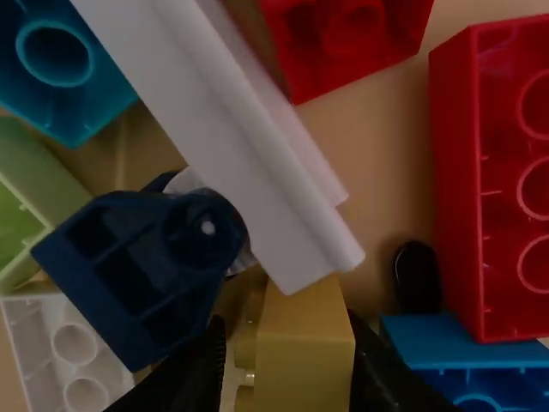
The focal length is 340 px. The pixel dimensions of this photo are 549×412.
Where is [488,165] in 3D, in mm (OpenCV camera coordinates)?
(45, -10, 73)

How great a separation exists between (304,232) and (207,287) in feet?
0.075

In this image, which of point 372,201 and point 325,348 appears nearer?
point 325,348

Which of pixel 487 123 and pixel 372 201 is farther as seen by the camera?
pixel 372 201

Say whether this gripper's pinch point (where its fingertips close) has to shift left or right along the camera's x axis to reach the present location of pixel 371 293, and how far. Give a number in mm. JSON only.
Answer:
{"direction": "right", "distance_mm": 26}

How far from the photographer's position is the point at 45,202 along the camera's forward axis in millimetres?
76

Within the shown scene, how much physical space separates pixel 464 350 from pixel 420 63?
2.82 inches

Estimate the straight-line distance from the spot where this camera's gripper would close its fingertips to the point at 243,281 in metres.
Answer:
0.019

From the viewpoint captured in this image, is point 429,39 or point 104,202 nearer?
point 104,202

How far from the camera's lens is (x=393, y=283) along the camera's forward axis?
9.8 centimetres

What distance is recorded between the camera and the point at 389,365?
6.4cm

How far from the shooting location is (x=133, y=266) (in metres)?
0.065

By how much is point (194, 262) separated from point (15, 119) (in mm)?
68

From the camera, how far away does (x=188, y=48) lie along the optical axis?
51 mm

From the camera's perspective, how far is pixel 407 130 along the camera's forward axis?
9.0 cm

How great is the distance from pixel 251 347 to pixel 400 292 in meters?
0.046

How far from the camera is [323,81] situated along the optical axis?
0.081 meters

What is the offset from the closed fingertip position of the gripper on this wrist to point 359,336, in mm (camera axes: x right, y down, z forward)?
(18, -5, -18)

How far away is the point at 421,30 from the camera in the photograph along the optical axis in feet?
0.238

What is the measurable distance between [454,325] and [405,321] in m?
0.012

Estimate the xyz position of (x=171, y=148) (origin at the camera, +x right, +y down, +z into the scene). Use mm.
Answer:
(-31, -17, 94)

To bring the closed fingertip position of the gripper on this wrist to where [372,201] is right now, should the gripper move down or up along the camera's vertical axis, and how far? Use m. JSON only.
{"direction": "up", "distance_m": 0.037}

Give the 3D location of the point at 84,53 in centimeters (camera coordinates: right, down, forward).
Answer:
(-4.5, -3.6, 7.6)

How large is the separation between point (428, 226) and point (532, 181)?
28 millimetres

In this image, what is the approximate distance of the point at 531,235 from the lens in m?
0.074
